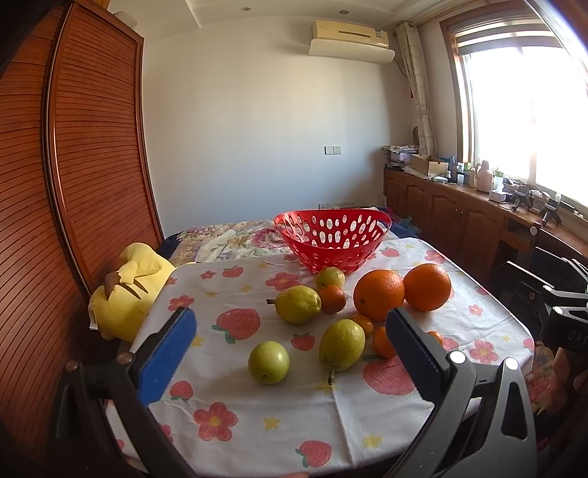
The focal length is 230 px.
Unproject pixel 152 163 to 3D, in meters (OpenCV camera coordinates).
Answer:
(-1.427, -0.828, 1.883)

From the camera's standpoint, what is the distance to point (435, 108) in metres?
1.589

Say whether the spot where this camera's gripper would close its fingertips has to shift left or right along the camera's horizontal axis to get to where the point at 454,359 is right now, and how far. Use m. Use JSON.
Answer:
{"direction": "right", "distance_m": 0.060}

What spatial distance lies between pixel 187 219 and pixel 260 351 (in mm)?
2271

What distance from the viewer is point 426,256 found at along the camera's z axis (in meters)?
0.493

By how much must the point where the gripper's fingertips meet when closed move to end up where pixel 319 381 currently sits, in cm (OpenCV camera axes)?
(3.5, 13.6, 11.3)

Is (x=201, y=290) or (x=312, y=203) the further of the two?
(x=312, y=203)

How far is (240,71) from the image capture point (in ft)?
5.394

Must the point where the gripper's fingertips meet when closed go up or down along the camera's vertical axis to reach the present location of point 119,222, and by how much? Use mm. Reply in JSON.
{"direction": "up", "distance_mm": 135}

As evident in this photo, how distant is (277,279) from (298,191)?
190.0 centimetres

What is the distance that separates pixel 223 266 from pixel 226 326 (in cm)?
20.5

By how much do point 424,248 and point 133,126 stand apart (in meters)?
1.431

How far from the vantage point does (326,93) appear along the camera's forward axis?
184.8 centimetres

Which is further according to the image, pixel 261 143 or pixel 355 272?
pixel 261 143

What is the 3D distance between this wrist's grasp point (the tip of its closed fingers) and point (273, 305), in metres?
0.271

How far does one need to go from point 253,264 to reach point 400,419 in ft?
1.438

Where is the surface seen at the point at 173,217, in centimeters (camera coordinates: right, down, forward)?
(-126.6, -28.3, 216.9)

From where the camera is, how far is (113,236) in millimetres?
758

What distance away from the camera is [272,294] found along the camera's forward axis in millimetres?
418

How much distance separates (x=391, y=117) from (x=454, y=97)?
807mm

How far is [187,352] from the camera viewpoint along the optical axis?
0.940ft

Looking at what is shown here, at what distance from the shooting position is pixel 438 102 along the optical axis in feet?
4.953

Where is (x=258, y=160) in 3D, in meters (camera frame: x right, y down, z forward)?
(-0.325, -0.811, 2.066)

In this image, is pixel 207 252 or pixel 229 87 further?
pixel 229 87

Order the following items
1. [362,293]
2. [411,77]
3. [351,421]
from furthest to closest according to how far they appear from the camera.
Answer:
[411,77] > [362,293] > [351,421]

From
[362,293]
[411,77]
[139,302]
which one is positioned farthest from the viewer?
[411,77]

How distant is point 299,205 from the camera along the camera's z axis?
7.624 feet
